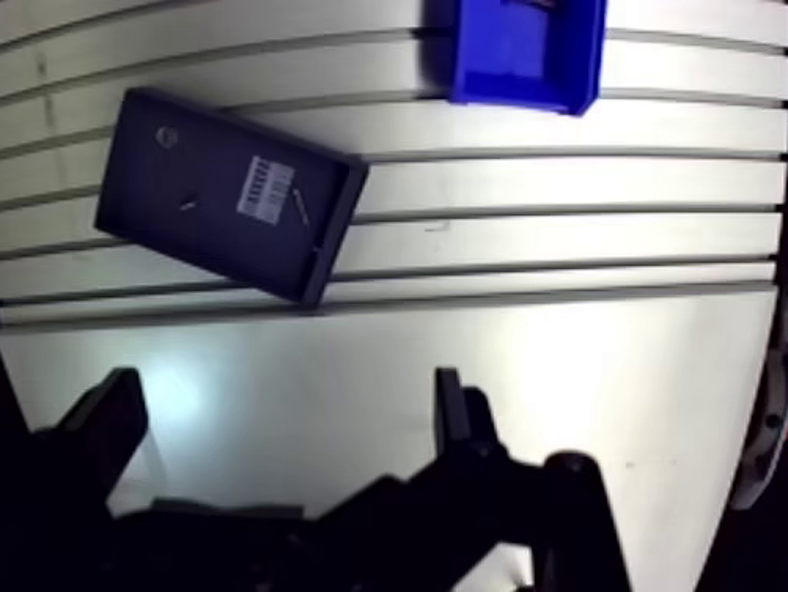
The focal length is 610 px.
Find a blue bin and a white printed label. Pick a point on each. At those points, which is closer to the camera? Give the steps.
Blue bin: at (529, 40), depth ≈ 43.3 cm
White printed label: at (269, 177), depth ≈ 47.7 cm
Comparison: 43.3 < 47.7
Answer: blue bin
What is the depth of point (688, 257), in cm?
50.8
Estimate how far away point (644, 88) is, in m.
0.45
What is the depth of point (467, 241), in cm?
50.3
